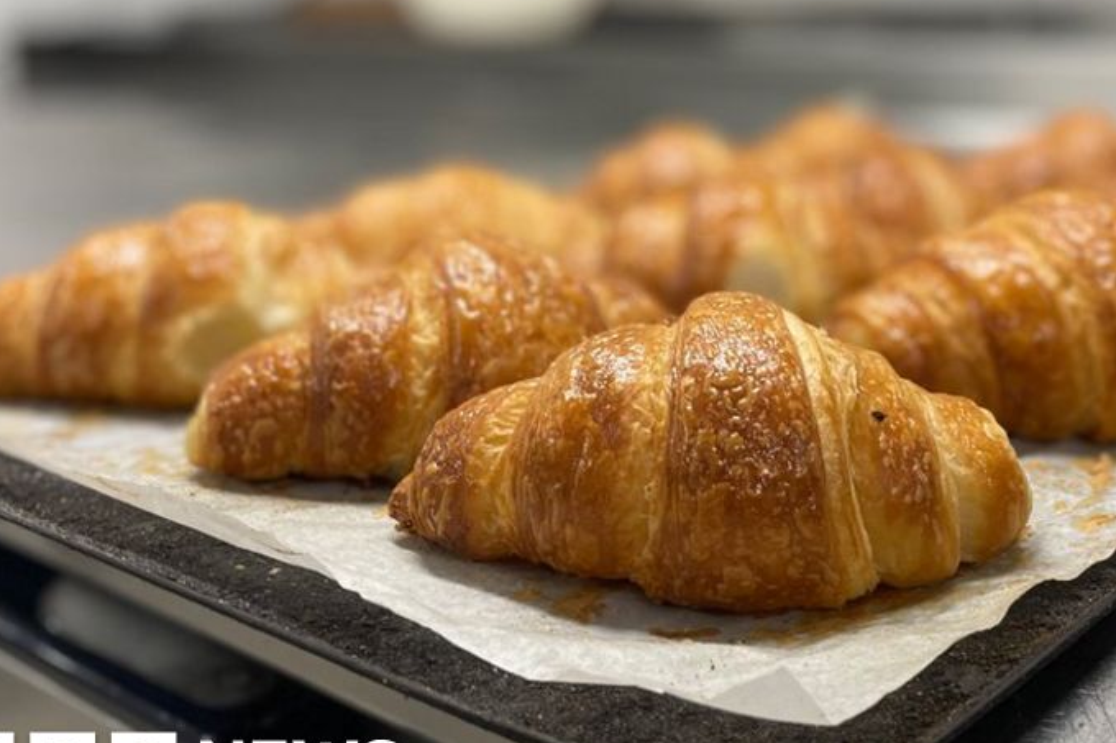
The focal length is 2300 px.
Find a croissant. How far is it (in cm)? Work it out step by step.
Position in the image: (722, 469)
Endpoints: (419, 460), (1024, 479)
Size in pixels = sqrt((1024 - 419)^2 + (479 - 460)^2) = 605 px
True size ≈ 14.0 cm
Depth = focal length * true size / size in pixels = 2300 * 14.0 / 605 = 53.2 cm
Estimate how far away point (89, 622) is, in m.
0.630
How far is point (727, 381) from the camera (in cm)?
52.7
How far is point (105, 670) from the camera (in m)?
0.609
